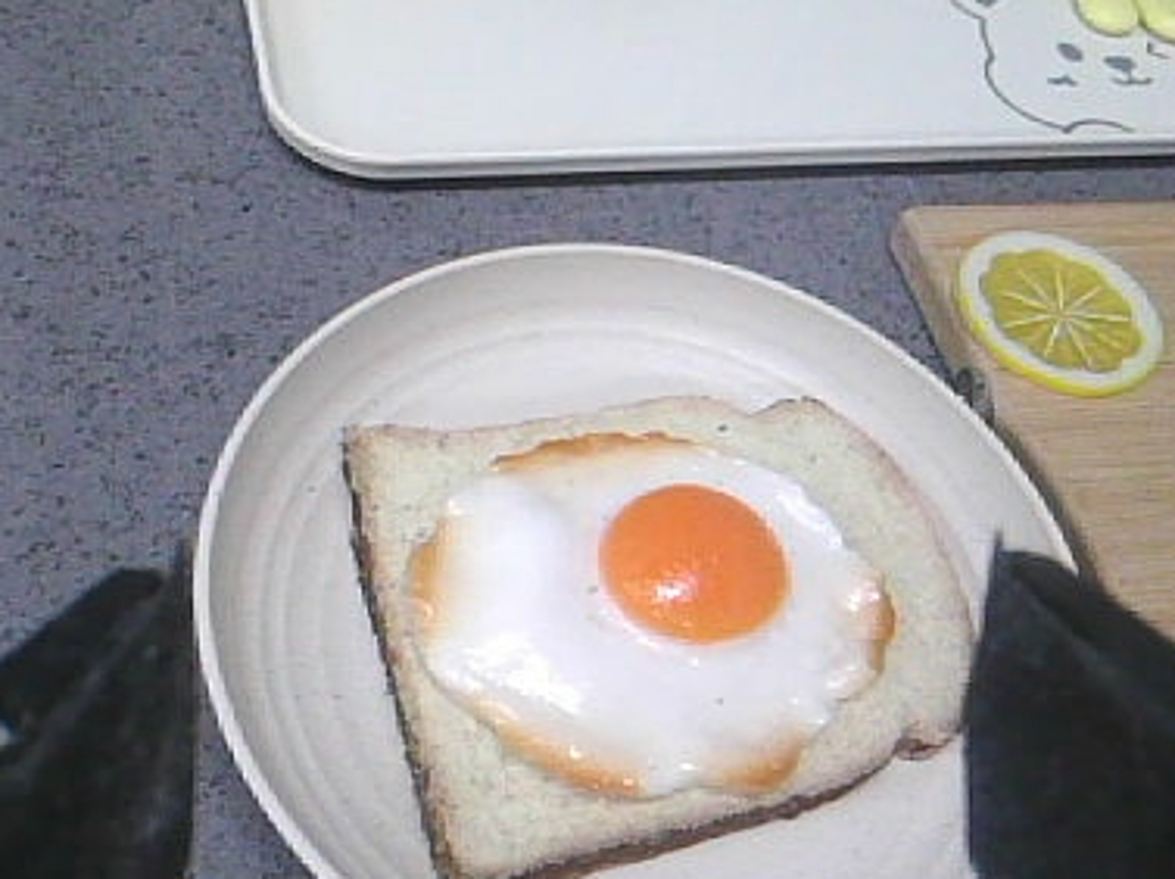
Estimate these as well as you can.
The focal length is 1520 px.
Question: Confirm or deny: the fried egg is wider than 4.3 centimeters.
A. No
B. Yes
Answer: B.

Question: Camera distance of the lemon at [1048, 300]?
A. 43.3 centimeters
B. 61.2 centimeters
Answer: A.

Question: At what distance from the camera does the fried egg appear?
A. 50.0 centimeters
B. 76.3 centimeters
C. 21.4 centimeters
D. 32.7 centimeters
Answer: D.

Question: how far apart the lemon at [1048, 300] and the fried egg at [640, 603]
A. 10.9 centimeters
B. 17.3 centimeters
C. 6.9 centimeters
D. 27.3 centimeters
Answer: B.

